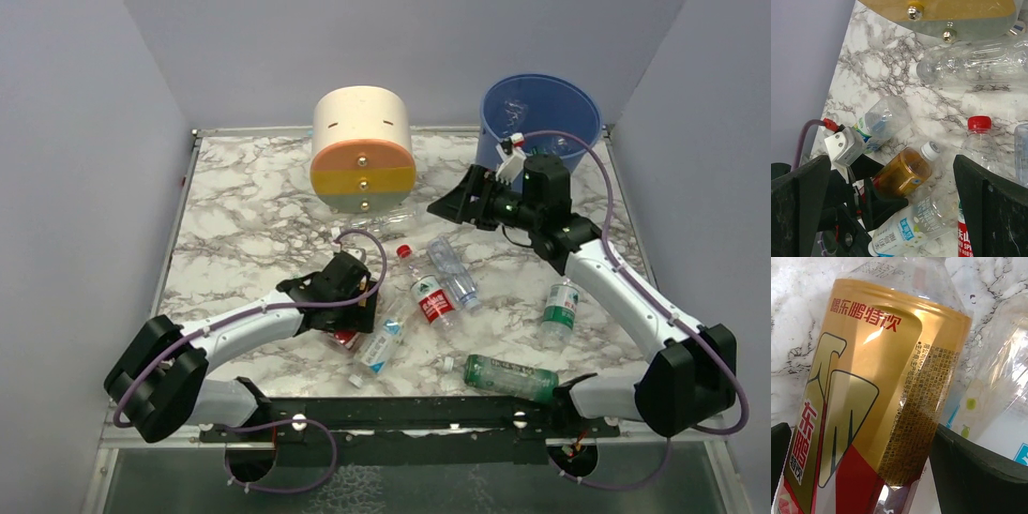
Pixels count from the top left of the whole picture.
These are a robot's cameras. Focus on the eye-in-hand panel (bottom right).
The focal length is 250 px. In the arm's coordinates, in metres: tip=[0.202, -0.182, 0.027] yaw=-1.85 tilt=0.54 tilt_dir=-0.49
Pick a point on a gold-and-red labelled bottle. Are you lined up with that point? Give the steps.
Gold-and-red labelled bottle: pixel (876, 387)
Spot straight below the gripper: (857, 427)
Offset right in the image ≈ 0.004 m
Offset up in the image ≈ 0.042 m
Image right, in the arm's axes = (cos(yaw), sin(yaw)) = (cos(-1.85), sin(-1.85)) = (-0.276, -0.961)
Image up, in the arm's axes = (-sin(yaw), cos(yaw)) = (0.961, -0.276)
Move = offset right × image right + offset up × image up = 0.004 × (-0.276, -0.961) + 0.042 × (0.961, -0.276) = (0.039, -0.015) m
Goal = tip + move = (0.202, -0.182) + (0.039, -0.015) = (0.241, -0.197) m
Length of the move = √(0.039² + (-0.015)²) = 0.042 m
Lined up (within 0.02 m)? 0.042 ≥ 0.02, so no
